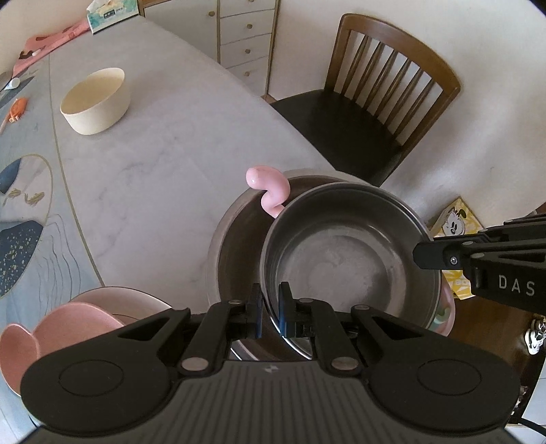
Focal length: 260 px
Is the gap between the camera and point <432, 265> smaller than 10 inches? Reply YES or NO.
YES
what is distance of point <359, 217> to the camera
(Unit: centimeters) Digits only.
18.2
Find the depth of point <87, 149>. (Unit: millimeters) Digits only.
283
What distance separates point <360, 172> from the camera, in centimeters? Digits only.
69.7
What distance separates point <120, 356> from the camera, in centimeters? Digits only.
5.6
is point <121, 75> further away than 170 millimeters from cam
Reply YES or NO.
YES
